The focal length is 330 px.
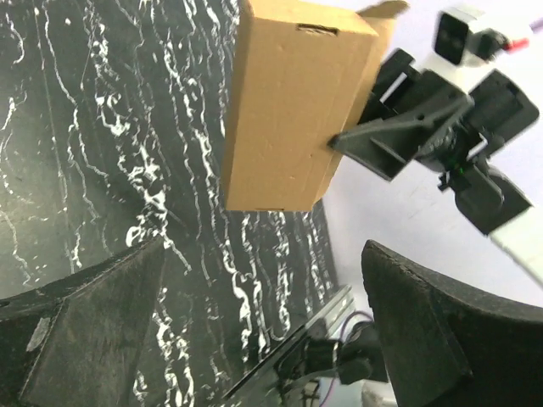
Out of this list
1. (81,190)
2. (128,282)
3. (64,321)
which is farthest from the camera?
(81,190)

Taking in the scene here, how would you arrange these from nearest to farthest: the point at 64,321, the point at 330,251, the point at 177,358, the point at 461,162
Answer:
the point at 64,321 < the point at 177,358 < the point at 461,162 < the point at 330,251

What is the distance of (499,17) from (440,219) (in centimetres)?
50.2

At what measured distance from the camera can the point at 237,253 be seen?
46.2 cm

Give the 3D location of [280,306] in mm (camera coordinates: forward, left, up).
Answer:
(535, -24, -162)

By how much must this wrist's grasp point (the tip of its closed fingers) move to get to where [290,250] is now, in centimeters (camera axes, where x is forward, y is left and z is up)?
(44.9, -4.7, -6.1)

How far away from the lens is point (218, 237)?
43.4cm

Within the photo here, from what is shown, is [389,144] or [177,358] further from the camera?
[177,358]

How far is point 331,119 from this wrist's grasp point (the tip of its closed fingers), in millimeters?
163

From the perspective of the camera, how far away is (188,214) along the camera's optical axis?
1.293 ft

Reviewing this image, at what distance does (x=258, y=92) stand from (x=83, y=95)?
173mm

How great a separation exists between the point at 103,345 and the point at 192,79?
0.411 m

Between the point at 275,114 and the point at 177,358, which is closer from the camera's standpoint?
the point at 275,114

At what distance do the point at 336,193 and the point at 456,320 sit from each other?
2.478 feet

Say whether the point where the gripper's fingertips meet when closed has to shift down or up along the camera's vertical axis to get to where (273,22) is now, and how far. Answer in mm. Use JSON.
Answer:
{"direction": "up", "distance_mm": 138}

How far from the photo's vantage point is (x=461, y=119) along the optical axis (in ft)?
1.161

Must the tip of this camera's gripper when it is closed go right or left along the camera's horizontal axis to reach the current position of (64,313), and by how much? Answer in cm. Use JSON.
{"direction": "left", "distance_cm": 4.5}

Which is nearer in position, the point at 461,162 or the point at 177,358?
the point at 177,358

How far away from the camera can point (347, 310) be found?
793mm

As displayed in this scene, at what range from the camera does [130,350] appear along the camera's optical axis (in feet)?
0.371

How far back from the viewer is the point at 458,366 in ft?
0.242

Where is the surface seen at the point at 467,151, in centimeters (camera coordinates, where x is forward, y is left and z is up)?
(36.7, -22.5, 6.1)

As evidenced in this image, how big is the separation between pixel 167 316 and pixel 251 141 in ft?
0.662

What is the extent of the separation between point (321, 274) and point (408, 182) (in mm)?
283

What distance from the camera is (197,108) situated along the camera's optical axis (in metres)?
0.442

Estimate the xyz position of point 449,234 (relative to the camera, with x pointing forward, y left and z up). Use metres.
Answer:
(0.707, -0.394, -0.061)

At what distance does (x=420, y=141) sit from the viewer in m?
0.307
